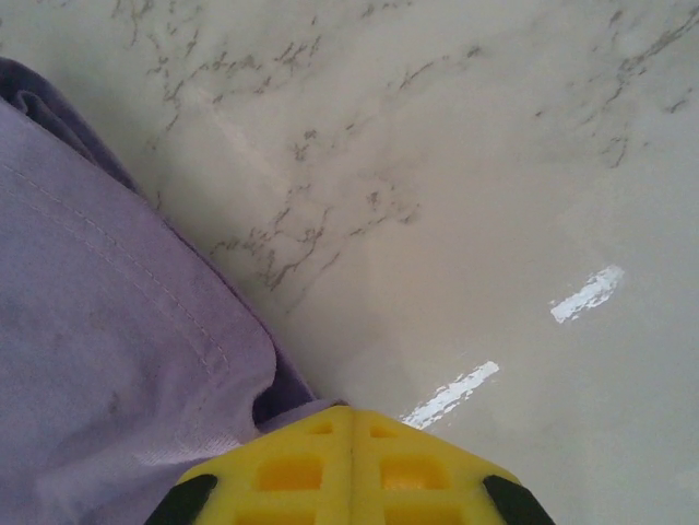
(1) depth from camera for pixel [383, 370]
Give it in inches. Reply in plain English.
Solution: Around 4.7 inches.
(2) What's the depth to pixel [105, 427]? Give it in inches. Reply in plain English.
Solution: Depth: 5.1 inches.
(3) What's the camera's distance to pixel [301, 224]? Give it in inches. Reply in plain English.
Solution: Approximately 4.4 inches.
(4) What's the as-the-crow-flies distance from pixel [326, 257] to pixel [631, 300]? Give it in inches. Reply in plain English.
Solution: 3.0 inches or so.
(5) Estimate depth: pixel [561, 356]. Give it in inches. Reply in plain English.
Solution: Approximately 4.3 inches.
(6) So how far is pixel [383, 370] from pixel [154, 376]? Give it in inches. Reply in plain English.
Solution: I'd say 2.6 inches.
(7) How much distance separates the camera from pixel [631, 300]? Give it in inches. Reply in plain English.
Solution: Roughly 4.1 inches.
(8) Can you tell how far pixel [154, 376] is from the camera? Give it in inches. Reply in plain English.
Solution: 4.8 inches, roughly.
